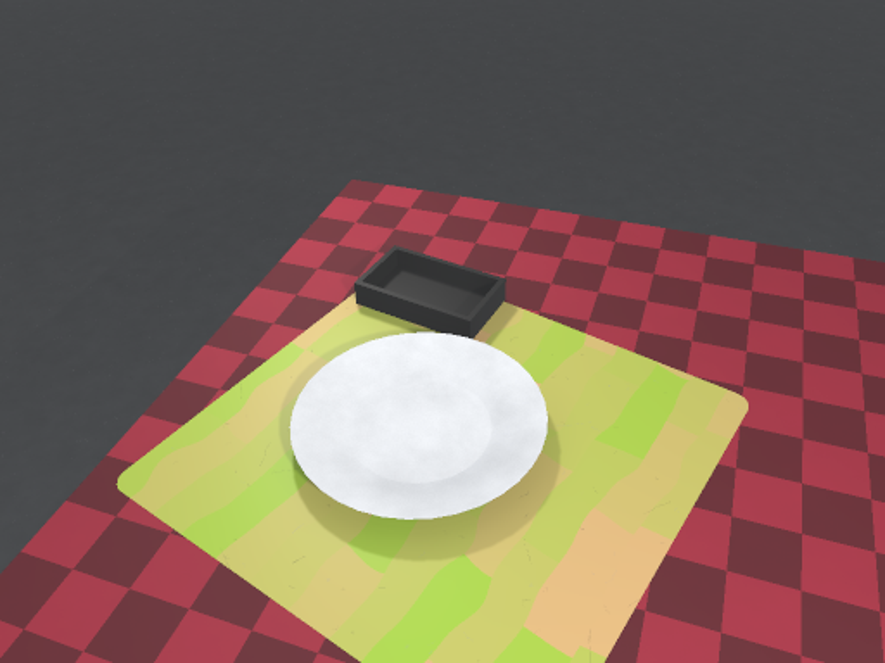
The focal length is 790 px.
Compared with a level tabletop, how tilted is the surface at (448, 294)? 0°
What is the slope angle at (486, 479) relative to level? 18°
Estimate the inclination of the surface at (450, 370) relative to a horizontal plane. 21°
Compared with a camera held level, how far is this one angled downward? 40°
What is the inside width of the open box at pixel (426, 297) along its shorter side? 61 mm
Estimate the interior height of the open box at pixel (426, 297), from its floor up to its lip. 19 mm
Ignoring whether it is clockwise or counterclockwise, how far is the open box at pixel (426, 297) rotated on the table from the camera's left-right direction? 30°
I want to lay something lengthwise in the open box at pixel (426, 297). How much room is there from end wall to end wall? 112 mm
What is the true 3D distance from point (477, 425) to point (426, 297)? 170 mm
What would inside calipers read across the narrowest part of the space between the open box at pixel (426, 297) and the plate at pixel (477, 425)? 14 mm
